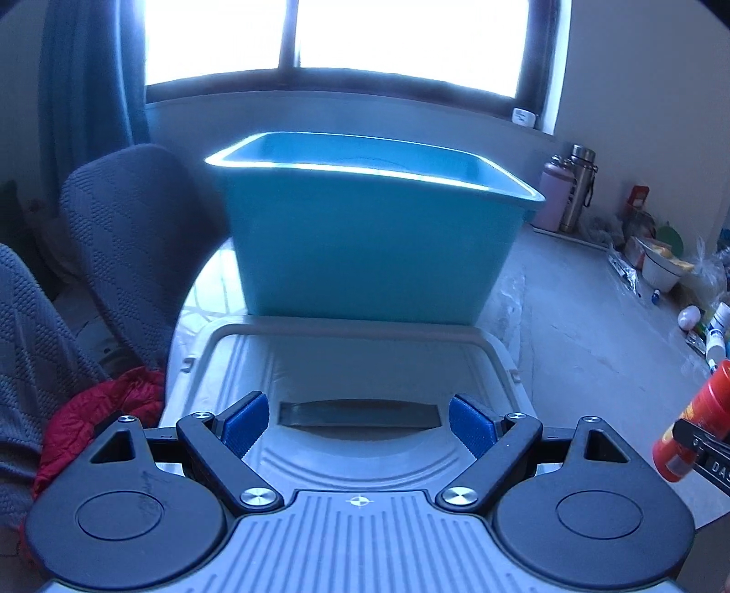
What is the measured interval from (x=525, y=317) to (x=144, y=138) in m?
1.024

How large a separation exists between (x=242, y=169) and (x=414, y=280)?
187 millimetres

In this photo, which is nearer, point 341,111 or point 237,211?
point 237,211

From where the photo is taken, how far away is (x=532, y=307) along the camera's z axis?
45.1 cm

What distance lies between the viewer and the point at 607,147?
67.0 centimetres

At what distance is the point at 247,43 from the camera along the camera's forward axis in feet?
2.399

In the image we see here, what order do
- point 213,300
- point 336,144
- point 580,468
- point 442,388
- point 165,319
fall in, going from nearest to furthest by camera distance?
point 580,468
point 442,388
point 213,300
point 336,144
point 165,319

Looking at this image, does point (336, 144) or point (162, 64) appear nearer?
point (336, 144)

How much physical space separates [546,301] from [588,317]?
0.254 feet

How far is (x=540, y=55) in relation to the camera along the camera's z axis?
65.7 cm

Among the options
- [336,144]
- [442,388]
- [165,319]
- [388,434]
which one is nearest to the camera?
[388,434]

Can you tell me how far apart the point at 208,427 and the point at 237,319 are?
0.256 m

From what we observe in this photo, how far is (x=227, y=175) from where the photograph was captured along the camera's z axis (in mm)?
253

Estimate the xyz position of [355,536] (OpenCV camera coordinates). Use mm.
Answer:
(-1, 37, 49)

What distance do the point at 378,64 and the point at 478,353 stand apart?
34.30 inches

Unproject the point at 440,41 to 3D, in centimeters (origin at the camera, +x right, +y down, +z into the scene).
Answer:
(21.8, -77.0, 71.9)

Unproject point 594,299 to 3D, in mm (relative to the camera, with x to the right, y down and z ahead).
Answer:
(403, -27, 498)

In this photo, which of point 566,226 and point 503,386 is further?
point 566,226

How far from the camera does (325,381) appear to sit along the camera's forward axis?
290 mm

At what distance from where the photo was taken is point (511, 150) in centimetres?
74.2

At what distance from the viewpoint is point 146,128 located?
28.47 inches

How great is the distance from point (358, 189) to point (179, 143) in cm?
83.2

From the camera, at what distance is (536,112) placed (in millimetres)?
744
